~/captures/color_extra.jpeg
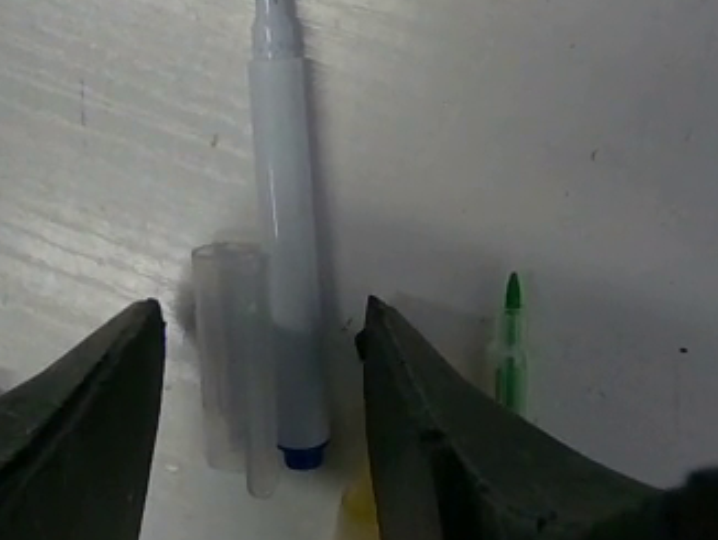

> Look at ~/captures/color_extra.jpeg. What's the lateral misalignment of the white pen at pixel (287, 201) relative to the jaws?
Right by 0.5 cm
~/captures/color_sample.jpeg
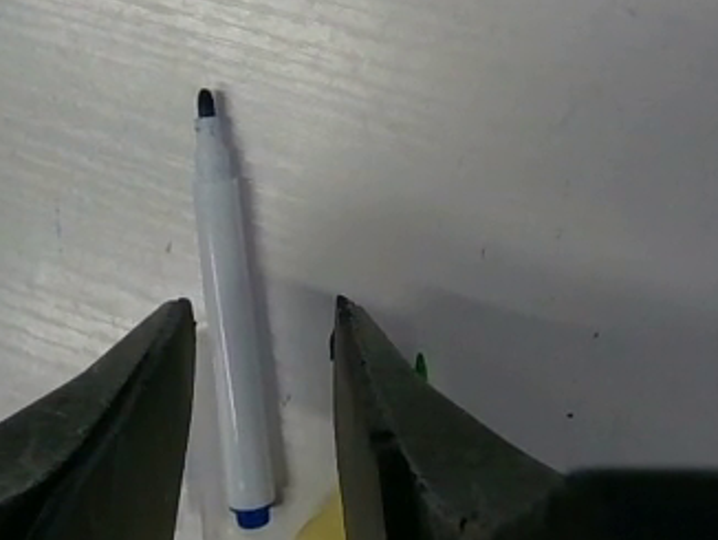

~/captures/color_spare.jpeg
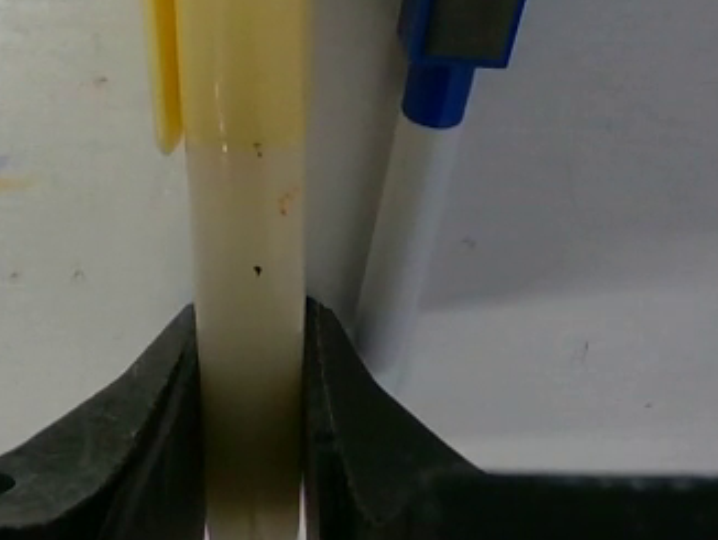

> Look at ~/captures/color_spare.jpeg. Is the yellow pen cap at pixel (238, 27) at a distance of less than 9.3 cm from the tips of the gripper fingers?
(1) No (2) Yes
2
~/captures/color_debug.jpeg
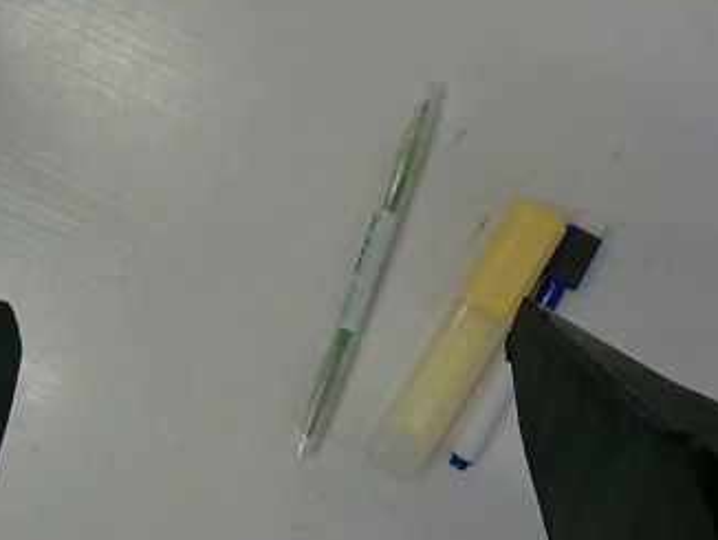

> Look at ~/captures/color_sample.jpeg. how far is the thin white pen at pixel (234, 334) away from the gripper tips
2.6 cm
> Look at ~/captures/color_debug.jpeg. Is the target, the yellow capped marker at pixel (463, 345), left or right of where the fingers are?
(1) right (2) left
1
